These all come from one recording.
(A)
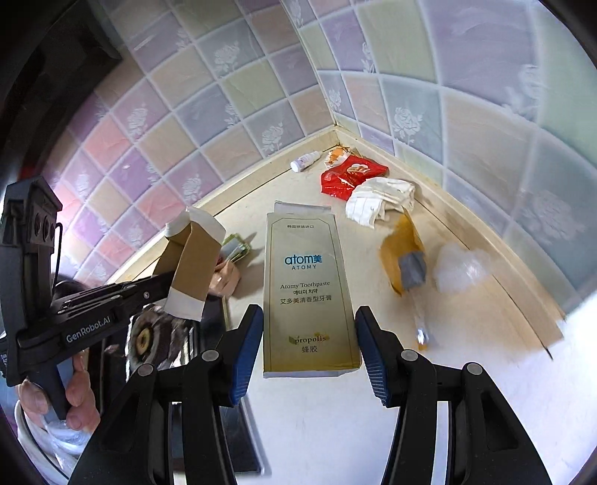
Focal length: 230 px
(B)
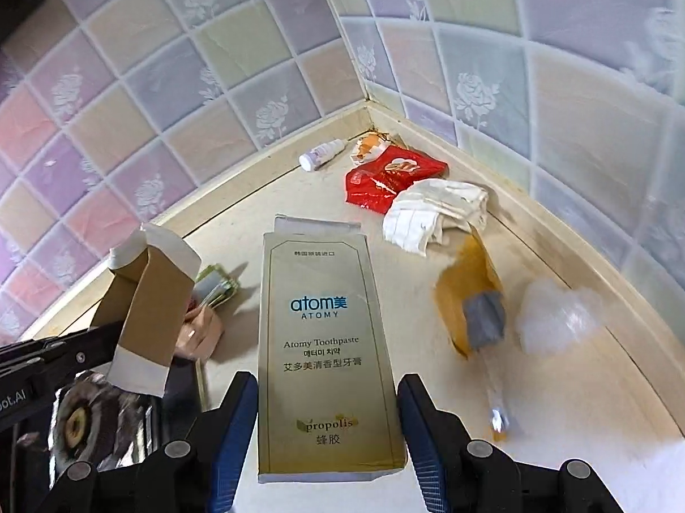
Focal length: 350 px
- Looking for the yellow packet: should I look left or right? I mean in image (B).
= right
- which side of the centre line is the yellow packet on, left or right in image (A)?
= right
